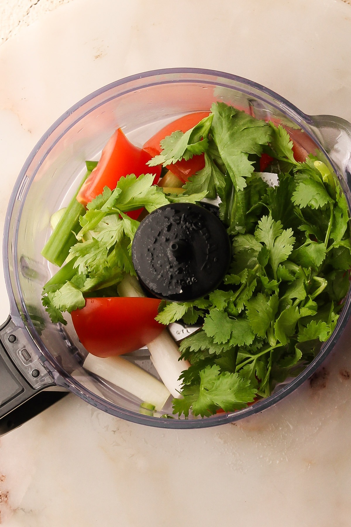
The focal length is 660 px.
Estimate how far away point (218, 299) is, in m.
0.264
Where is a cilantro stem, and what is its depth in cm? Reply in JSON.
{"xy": [256, 356], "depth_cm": 26.3}
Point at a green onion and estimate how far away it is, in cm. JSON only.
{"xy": [65, 227], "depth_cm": 30.5}
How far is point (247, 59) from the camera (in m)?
0.313
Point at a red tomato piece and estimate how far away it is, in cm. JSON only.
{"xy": [117, 324], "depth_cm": 28.3}
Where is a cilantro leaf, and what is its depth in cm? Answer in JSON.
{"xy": [237, 140], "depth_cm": 27.0}
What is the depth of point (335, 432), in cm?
29.7
